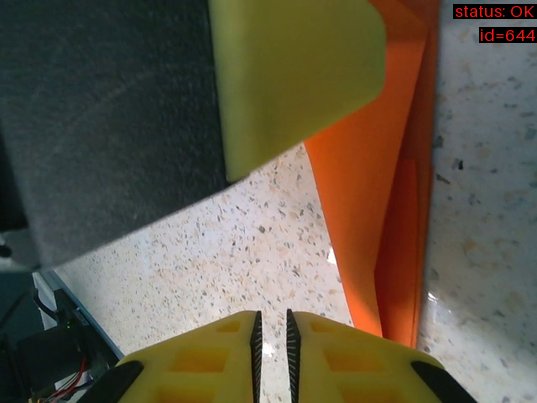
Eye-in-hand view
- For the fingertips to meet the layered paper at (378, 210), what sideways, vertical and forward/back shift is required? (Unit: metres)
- Right 0.033 m, up 0.025 m, forward 0.024 m
